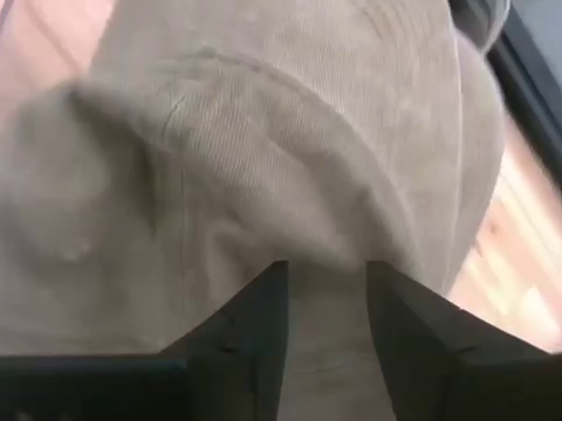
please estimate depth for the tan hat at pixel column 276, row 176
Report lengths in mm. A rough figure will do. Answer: 107 millimetres
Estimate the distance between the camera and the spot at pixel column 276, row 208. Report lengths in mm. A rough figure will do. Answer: 106 millimetres
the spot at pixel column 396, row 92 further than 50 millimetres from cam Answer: Yes
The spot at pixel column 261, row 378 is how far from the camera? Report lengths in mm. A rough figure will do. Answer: 64 millimetres
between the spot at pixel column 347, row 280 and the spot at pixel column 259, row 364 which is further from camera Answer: The spot at pixel column 347, row 280
